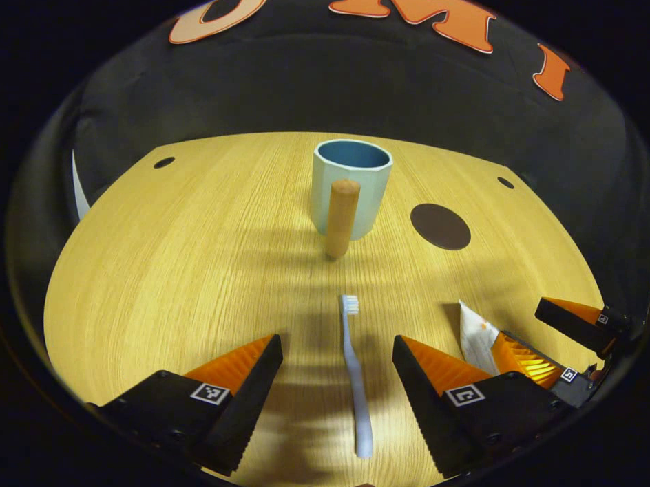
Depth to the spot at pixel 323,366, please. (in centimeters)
15.7cm.

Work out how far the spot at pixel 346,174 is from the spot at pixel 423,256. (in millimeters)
147mm.

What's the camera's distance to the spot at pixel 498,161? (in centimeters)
50.6cm.

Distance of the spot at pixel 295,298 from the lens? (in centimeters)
20.1cm.

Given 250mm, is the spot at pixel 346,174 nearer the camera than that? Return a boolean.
True

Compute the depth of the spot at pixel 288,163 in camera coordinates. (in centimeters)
38.2cm.

